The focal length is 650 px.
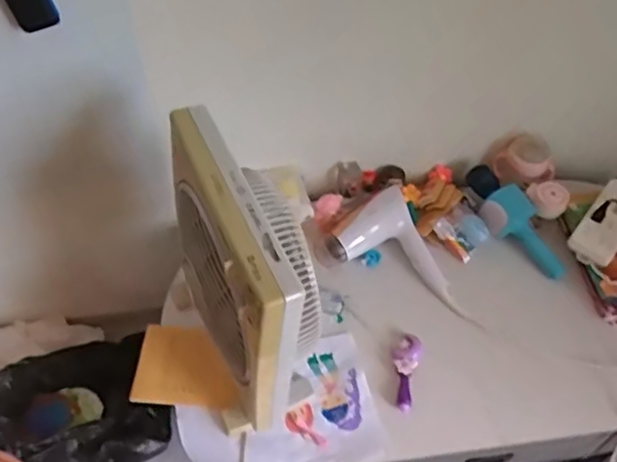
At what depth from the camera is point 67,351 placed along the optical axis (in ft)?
4.31

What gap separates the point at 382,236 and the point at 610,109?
1.996ft

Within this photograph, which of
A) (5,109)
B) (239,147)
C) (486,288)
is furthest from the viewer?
(239,147)

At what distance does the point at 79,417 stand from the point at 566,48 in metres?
1.24

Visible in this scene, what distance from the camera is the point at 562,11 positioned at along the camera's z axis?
50.14 inches

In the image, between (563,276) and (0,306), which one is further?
(0,306)

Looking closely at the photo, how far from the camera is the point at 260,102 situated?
4.102 feet

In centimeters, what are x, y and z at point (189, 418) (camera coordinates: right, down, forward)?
(-17.9, 28.1, 96.6)

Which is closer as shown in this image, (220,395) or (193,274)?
(193,274)

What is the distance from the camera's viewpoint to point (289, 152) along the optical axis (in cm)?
134.2

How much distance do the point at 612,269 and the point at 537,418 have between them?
11.92 inches

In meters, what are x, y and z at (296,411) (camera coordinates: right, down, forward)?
(-0.018, 0.273, 0.977)

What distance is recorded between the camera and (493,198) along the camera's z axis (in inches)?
46.57

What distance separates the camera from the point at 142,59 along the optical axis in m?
1.03

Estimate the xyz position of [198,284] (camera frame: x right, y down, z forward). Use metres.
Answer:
(-0.143, 0.070, 0.841)

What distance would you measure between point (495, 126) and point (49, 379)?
108.9 centimetres

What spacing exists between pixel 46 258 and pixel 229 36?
0.64 meters

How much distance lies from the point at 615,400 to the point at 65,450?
928 millimetres

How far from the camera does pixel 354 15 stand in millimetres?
1181

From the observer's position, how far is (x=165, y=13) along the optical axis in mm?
975

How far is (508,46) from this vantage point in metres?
1.32

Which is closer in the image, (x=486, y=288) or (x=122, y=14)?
(x=122, y=14)

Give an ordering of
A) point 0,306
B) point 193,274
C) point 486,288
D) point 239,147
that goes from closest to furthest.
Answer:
point 193,274, point 486,288, point 239,147, point 0,306
